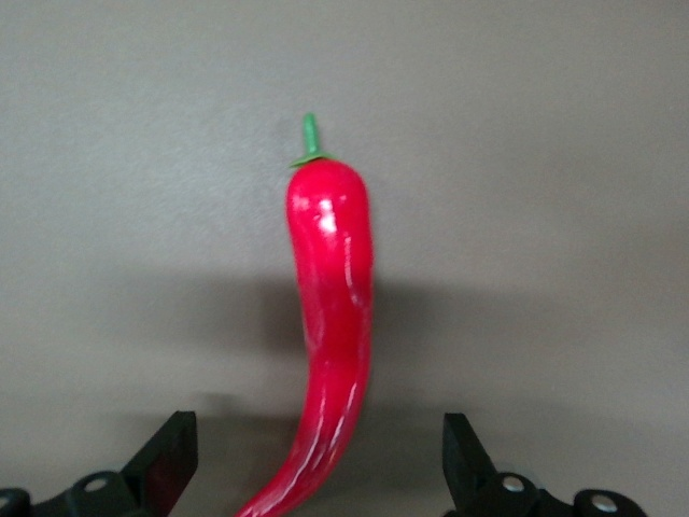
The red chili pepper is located 4 in from the end effector's fingertips.
